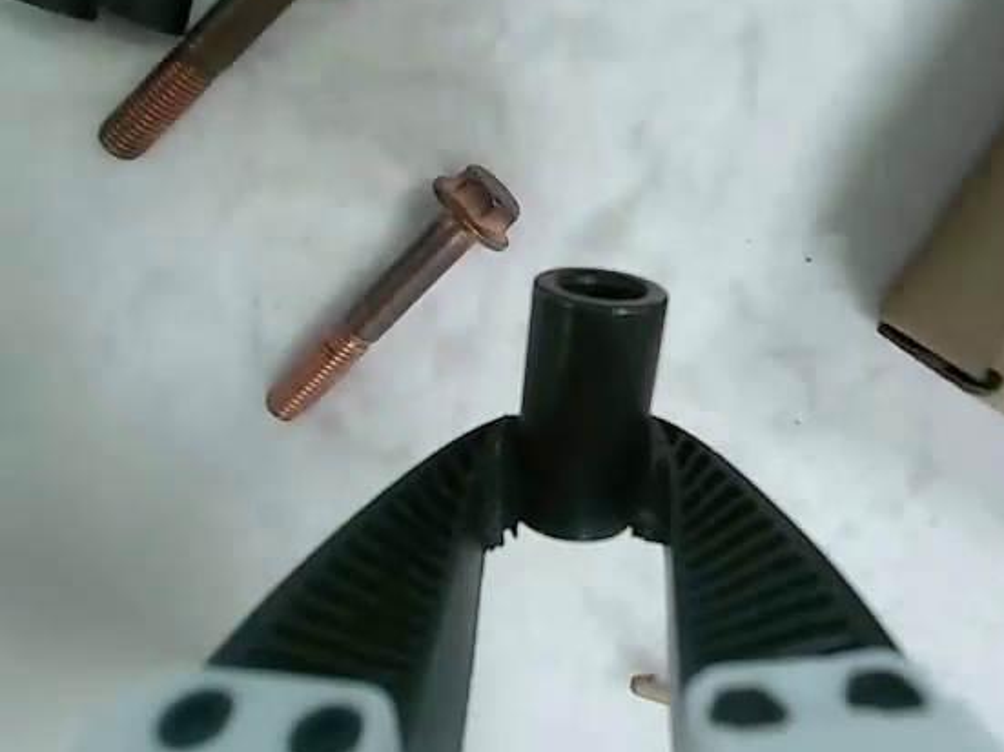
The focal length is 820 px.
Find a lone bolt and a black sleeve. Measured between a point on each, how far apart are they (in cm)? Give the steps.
Lone bolt: pixel (392, 319), depth ≈ 17.6 cm
Black sleeve: pixel (593, 368), depth ≈ 11.0 cm
Offset in the image plane ≈ 4.4 cm
Depth offset = 17.6 - 11.0 = 6.6 cm
Total distance = √(offset in the image plane² + depth offset²) = √(4.4² + 6.6²) = 7.9 cm
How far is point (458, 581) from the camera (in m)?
0.096
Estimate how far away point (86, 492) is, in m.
0.194
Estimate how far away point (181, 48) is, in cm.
16.3
